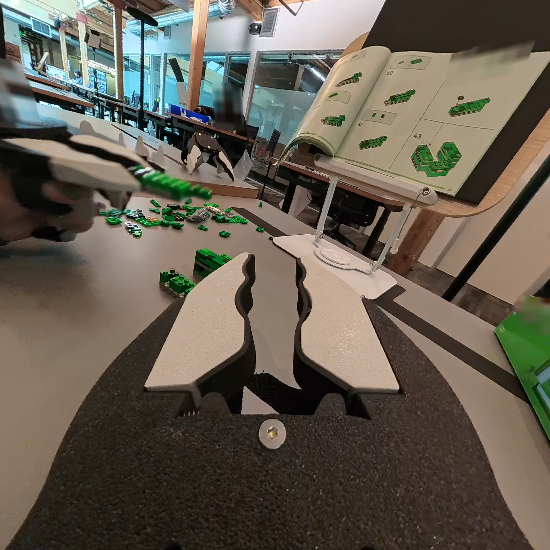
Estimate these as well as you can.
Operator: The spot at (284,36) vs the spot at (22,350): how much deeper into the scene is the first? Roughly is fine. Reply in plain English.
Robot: The difference in camera distance, the spot at (284,36) minus the spot at (22,350), is 411 cm.
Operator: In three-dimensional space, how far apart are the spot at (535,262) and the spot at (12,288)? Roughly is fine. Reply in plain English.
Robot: From the spot at (535,262) to the spot at (12,288) it is 396 cm.
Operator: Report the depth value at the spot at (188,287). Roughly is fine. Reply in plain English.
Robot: Along the camera's viewing axis, the spot at (188,287) is 24 cm out.
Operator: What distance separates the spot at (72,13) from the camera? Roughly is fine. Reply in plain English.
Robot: By my estimate, the spot at (72,13) is 473 cm from the camera.
